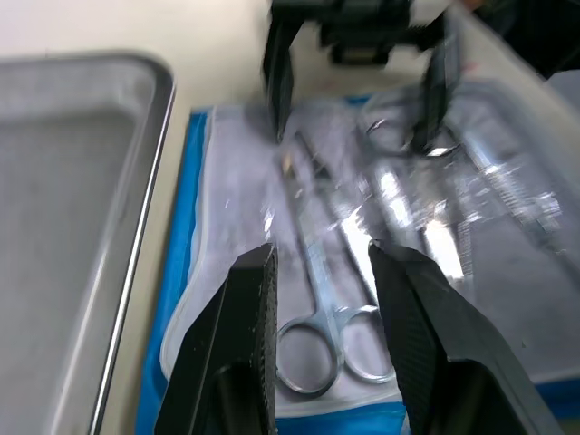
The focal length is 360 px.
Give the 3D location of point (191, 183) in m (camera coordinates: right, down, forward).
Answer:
(-0.050, -0.017, 0.181)

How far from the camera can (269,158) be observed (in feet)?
0.617

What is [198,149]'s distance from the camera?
19.5 cm

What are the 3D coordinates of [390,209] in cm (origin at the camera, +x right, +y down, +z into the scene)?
(4.5, -0.3, 16.3)

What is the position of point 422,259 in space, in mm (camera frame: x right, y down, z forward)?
(30, 10, 81)

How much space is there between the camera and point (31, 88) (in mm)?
226

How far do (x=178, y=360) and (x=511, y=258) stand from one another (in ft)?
0.453

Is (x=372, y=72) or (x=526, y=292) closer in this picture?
(x=526, y=292)

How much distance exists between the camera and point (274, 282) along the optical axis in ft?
0.284

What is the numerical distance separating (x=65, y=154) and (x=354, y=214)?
17.1cm

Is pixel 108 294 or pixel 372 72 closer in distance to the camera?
pixel 108 294

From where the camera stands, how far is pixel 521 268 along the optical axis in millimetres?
141

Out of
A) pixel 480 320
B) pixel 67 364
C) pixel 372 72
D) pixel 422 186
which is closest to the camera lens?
pixel 480 320

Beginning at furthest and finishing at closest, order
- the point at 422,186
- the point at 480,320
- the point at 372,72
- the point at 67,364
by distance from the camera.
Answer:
the point at 372,72
the point at 422,186
the point at 67,364
the point at 480,320

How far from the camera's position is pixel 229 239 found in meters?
0.159

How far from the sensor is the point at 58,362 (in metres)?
0.136

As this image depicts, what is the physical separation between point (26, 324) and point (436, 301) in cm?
16.2

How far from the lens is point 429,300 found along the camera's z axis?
2.63 inches

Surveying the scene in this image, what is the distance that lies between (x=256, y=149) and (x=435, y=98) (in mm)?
95

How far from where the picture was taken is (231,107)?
0.215 m

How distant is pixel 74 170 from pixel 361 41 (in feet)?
0.589

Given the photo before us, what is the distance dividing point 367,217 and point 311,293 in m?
0.044

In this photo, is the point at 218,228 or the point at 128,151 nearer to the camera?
the point at 218,228
